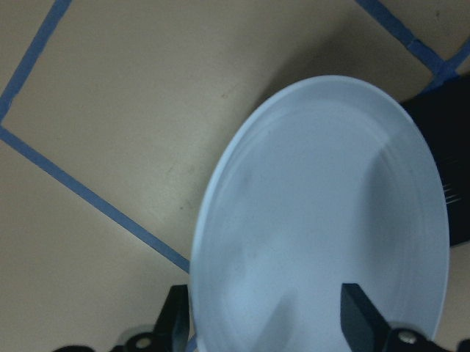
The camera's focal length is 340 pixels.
1. Quick one: gripper-relative move to the plate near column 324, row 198, all three components?
right by 4.4 cm; up by 3.6 cm; forward by 6.7 cm
